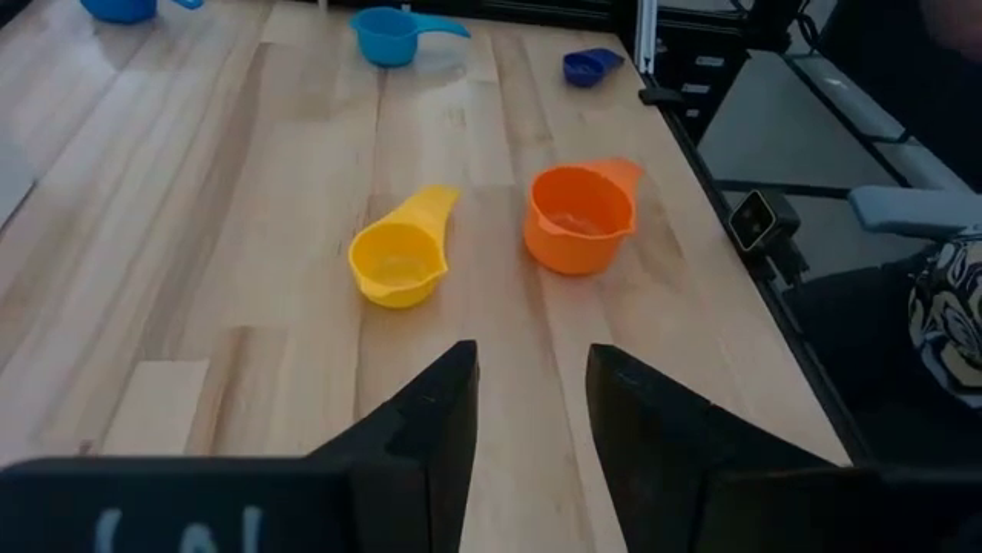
The left/right gap between the gripper fingers and the yellow handle located at x=424, y=209 measures 6.6 cm left.
The yellow cup located at x=396, y=260 is located 28.9 cm from the end effector's fingertips.
The lateral offset of the orange measuring cup located at x=580, y=200 from the gripper fingertips is 6.4 cm right.
